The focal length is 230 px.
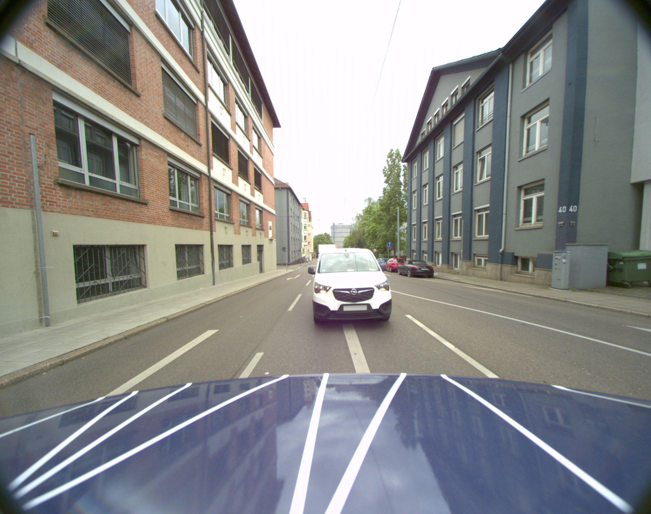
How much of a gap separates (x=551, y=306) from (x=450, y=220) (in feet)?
41.9

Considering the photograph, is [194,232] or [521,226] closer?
[194,232]

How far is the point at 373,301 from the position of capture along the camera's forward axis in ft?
15.1

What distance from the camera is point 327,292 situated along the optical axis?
4.74 metres

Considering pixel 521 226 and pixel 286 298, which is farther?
pixel 521 226

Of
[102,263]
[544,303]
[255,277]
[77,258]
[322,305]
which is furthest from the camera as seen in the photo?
[255,277]

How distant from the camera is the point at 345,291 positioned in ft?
15.4

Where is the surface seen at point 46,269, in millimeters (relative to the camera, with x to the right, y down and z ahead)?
(-6465, 235, 5277)

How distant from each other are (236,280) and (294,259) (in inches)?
1104

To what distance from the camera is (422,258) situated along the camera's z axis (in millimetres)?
25348

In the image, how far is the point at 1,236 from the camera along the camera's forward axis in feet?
14.9

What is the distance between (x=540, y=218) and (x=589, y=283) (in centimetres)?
386

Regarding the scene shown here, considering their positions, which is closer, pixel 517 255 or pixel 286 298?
pixel 286 298

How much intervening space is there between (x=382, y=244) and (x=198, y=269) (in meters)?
39.9

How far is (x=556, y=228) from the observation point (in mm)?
10396

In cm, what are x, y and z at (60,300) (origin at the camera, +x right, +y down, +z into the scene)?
(-647, 99, 555)

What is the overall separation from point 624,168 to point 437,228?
12.5 m

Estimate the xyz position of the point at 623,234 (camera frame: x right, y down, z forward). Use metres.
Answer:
(12.89, -1.11, 9.92)

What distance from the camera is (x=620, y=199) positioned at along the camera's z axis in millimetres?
9850

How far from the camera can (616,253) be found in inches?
392

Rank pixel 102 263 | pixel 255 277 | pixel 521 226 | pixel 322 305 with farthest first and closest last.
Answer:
pixel 255 277 > pixel 521 226 > pixel 102 263 > pixel 322 305

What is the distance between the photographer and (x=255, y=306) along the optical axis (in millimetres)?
8330

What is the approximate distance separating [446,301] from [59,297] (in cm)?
1126
